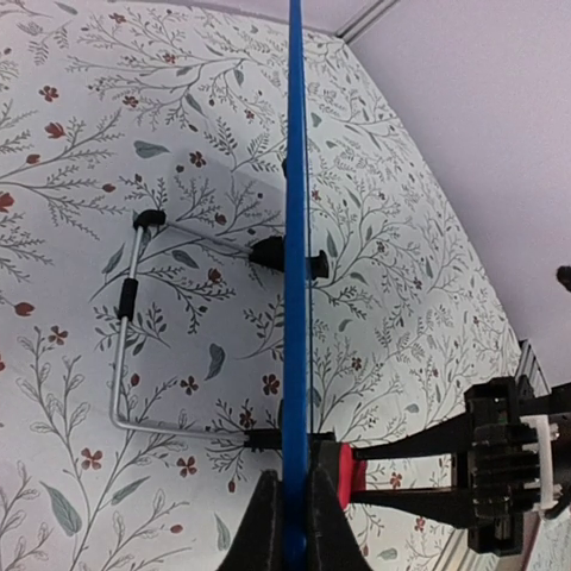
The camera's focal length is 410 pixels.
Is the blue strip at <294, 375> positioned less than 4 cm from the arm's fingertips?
yes
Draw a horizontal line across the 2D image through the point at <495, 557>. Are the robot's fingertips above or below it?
above
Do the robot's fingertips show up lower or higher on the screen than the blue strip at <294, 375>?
lower
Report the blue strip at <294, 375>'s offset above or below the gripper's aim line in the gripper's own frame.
2.6 cm up
